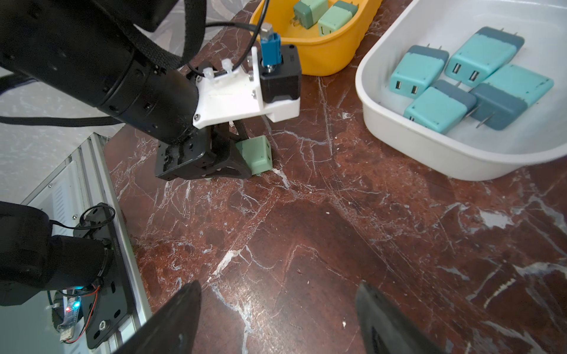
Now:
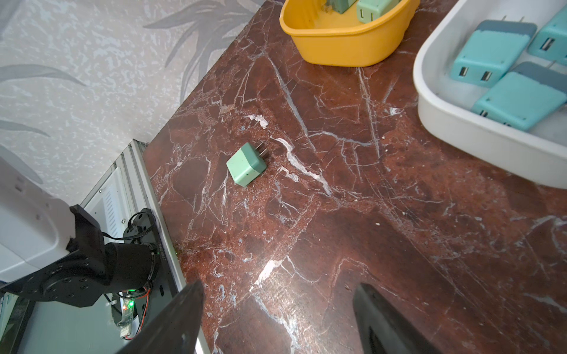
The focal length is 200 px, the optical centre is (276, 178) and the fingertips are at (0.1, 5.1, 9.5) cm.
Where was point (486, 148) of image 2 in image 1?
[413, 147]
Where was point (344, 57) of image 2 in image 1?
[305, 65]
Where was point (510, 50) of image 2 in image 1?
[430, 70]
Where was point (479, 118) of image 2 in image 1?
[407, 121]
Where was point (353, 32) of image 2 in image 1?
[310, 42]
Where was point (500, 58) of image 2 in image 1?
[423, 76]
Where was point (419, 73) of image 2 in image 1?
[360, 81]
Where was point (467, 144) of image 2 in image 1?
[399, 144]
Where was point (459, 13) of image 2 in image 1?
[392, 36]
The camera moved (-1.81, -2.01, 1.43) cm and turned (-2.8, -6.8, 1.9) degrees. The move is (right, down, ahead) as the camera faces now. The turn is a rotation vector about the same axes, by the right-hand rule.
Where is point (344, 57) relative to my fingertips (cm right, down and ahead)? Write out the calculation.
Same point in image 1: (305, 65)
Lens distortion: small
With the camera's turn undone = (305, 65) rotated by (2.8, 6.8, -1.9) degrees = (327, 47)
Parallax in x = 327 - 344 = -17 px
Pixels from centre = 327 - 276 = 51 px
Depth = (focal length * move right - pixels from centre * move ahead) / parallax = (200 * (-1.81) - 51 * 1.43) / (-17) = (-362 - 72.93) / (-17) = -434.93 / (-17) = 25.6 cm
Right of the camera ≈ 8.7 cm
Down from the camera ≈ -14.5 cm
Offset = (right, down, depth) - fingertips = (8.7, -14.5, 25.6) - (0.1, 5.1, 9.5) = (8.6, -19.6, 16.1) cm
Would closing now pinch that exact spot? no
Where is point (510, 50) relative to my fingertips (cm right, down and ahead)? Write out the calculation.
Same point in image 1: (430, 70)
Lens distortion: small
With the camera's turn undone = (430, 70) rotated by (2.8, 6.8, -1.9) degrees = (473, 38)
Parallax in x = 473 - 510 = -37 px
Pixels from centre = 473 - 276 = 197 px
Depth = (focal length * move right - pixels from centre * move ahead) / parallax = (200 * (-1.81) - 197 * 1.43) / (-37) = (-362 - 281.71) / (-37) = -643.71 / (-37) = 17.4 cm
Right of the camera ≈ 20.4 cm
Down from the camera ≈ -10.4 cm
Offset = (right, down, depth) - fingertips = (20.4, -10.4, 17.4) - (0.1, 5.1, 9.5) = (20.3, -15.5, 7.9) cm
Would closing now pinch that exact spot? no
